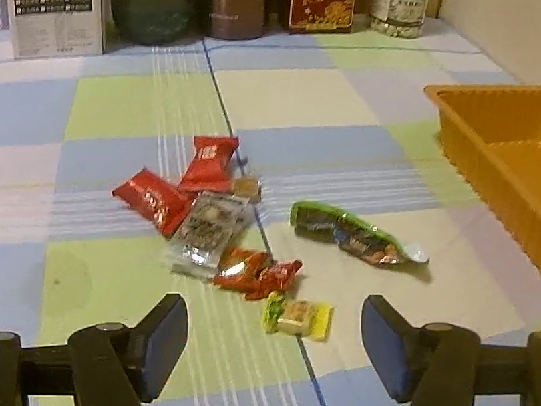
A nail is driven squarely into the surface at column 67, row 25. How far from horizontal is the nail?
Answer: 0 deg
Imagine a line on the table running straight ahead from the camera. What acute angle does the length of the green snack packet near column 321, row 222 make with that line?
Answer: 71 deg
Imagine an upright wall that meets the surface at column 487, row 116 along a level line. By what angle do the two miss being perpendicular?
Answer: 76 deg
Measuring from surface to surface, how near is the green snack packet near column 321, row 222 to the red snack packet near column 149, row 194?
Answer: 8.2 cm
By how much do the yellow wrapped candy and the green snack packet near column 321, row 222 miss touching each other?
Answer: 5.3 cm
